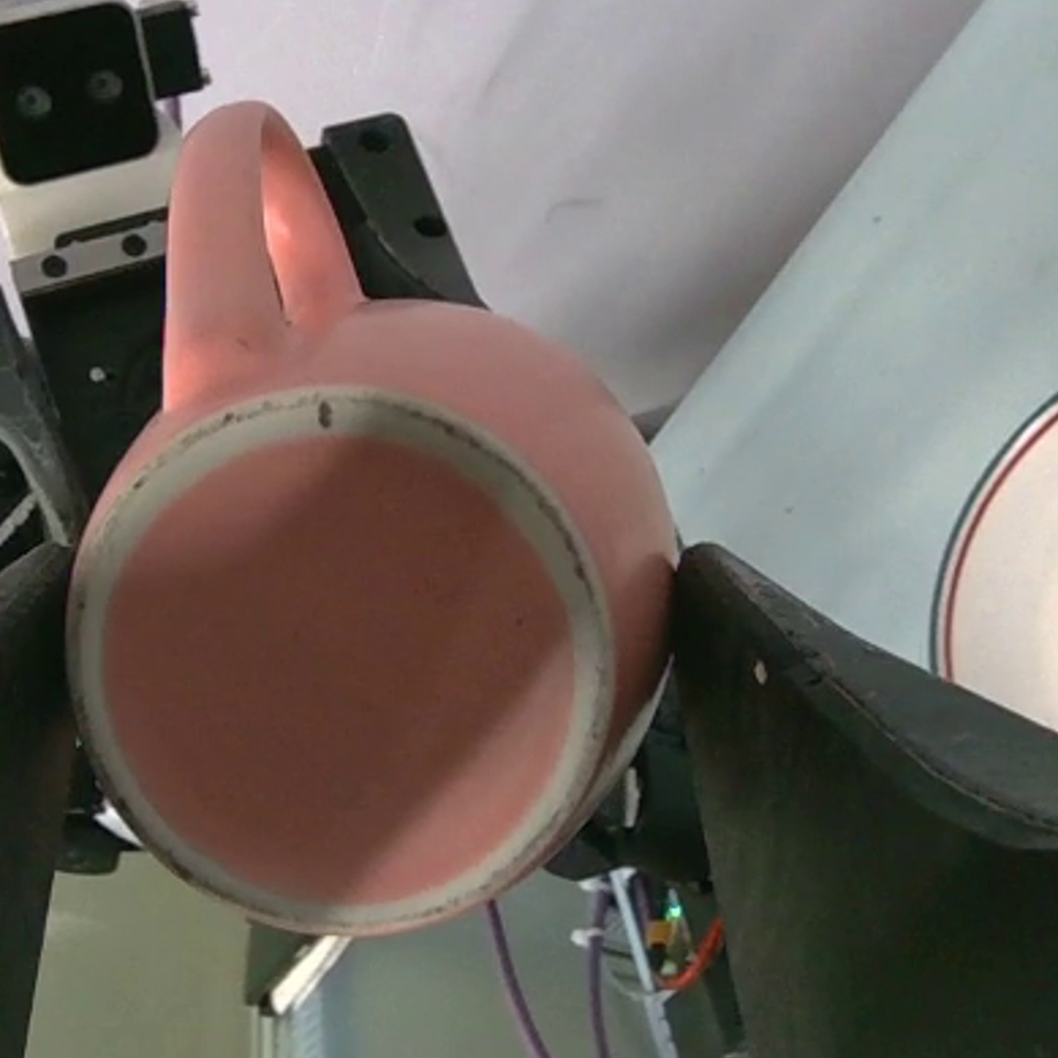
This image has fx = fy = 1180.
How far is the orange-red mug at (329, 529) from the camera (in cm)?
12.5
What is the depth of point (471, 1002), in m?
0.71
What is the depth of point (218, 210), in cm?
14.4
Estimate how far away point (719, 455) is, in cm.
69.7
